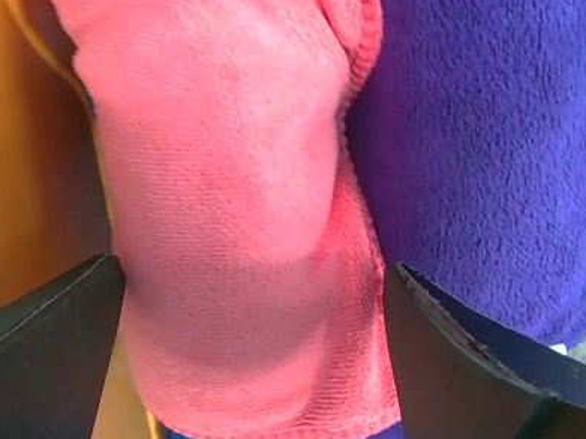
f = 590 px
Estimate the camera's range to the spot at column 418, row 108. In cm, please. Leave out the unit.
14.0
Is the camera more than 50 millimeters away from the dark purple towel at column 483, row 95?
Yes
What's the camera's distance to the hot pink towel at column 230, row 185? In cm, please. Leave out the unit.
12.3
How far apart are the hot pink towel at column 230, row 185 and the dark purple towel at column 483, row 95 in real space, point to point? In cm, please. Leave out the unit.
6.1
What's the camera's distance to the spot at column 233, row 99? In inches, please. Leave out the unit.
4.6
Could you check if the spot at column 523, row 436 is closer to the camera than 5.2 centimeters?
No
